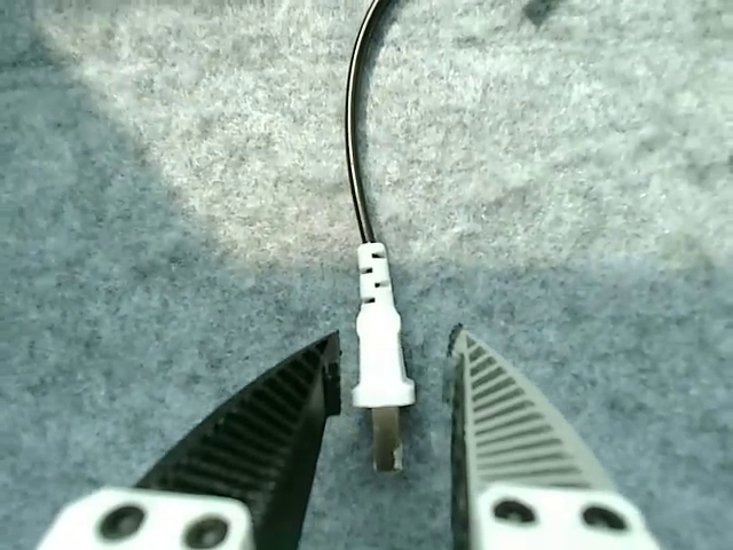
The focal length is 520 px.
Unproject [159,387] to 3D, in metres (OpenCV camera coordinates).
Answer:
(-0.055, 0.030, 0.138)

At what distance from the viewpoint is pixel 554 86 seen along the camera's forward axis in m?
0.128

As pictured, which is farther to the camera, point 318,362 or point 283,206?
point 283,206

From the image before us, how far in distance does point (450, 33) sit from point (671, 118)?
0.190 ft

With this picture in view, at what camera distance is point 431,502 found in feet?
0.420

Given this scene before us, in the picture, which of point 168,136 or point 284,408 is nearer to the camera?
point 284,408

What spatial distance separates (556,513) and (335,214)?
3.35 inches

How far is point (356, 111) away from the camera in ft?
0.440

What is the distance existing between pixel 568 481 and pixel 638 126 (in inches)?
3.47

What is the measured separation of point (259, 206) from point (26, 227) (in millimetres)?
69

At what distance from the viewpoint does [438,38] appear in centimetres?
13.3

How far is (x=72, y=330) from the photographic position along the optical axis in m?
0.143

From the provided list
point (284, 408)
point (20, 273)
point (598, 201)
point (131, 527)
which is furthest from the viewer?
point (20, 273)

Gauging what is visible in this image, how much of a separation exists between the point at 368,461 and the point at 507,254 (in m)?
0.062

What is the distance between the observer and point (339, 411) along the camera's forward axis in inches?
4.76

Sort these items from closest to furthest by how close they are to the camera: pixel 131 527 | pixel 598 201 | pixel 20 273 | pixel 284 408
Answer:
pixel 131 527 < pixel 284 408 < pixel 598 201 < pixel 20 273

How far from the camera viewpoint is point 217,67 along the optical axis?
0.462ft

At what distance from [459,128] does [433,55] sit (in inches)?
0.81

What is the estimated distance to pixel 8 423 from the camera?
0.145 m

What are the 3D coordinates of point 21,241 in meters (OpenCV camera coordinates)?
(-0.098, -0.010, 0.147)

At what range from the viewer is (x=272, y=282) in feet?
0.443

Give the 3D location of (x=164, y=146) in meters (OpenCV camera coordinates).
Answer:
(-0.055, -0.036, 0.142)

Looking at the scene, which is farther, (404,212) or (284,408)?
(404,212)
